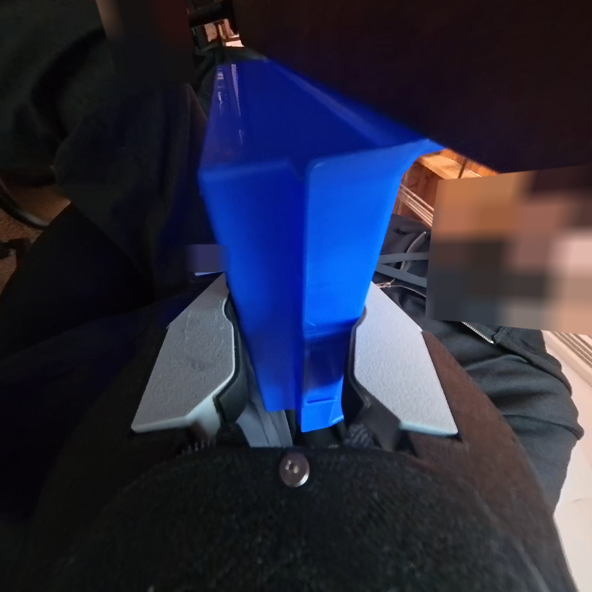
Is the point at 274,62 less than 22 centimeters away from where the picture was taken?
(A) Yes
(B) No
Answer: A
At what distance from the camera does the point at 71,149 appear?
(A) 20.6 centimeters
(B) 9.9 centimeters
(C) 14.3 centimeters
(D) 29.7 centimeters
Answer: A
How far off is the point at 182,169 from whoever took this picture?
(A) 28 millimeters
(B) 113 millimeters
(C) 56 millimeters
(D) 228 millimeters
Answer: D
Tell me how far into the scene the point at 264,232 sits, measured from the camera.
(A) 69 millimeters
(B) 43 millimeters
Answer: A
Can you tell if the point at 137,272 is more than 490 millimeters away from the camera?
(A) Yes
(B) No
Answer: B
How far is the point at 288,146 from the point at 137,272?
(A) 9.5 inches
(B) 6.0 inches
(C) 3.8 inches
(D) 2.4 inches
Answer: A
